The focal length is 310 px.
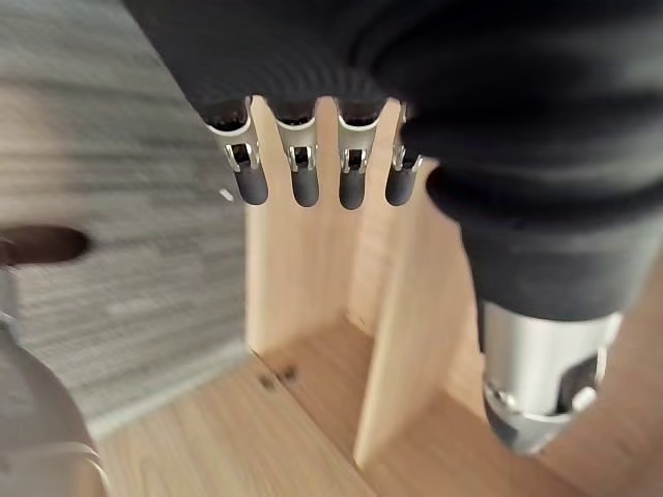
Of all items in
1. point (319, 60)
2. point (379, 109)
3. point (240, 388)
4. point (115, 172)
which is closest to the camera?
point (319, 60)

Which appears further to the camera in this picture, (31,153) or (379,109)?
(31,153)

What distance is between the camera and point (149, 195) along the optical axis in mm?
610

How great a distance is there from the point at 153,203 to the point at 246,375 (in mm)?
466

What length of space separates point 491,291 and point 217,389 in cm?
84.8

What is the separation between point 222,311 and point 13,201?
1.468 ft

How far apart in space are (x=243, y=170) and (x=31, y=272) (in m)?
0.618

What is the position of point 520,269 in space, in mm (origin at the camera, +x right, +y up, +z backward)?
(26, -2, -45)

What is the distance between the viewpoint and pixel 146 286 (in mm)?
663

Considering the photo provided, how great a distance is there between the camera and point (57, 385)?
0.827 feet

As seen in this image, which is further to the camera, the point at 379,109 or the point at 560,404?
the point at 379,109

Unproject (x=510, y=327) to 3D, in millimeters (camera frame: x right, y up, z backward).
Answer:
(27, -11, -50)

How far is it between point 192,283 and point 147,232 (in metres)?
0.154

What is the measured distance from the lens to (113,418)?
689 millimetres

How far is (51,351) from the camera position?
0.583 meters

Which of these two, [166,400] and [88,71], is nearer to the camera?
[88,71]

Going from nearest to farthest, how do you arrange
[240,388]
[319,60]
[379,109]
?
[319,60], [379,109], [240,388]

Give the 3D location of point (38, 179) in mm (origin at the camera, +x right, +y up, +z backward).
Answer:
(-478, 123, -494)

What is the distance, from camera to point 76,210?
54.1cm

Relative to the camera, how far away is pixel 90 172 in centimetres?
53.6

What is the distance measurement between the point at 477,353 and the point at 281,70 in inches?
31.34

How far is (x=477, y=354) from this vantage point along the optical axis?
0.734 metres

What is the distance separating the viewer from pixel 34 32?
1.418 feet
